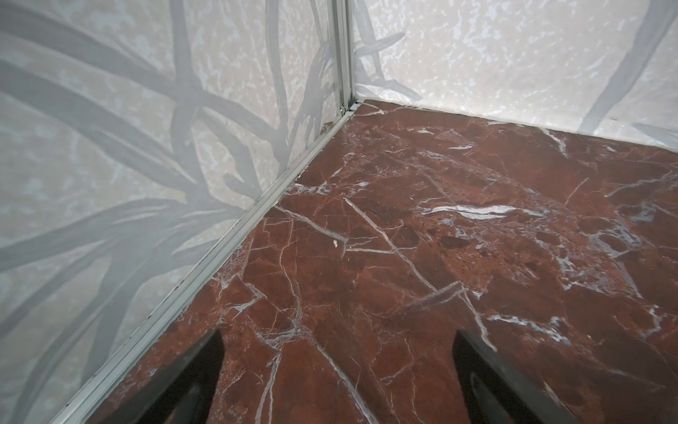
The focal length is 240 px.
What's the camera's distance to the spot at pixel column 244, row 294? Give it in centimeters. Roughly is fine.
Roughly 23cm
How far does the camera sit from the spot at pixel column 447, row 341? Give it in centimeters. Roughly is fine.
Roughly 19cm
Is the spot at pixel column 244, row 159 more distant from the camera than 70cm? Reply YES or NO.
NO
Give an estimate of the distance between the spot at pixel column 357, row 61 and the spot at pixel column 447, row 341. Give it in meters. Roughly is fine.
Roughly 0.45m
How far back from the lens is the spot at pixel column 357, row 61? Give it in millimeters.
Roughly 452mm
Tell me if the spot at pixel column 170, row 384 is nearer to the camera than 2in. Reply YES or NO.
NO
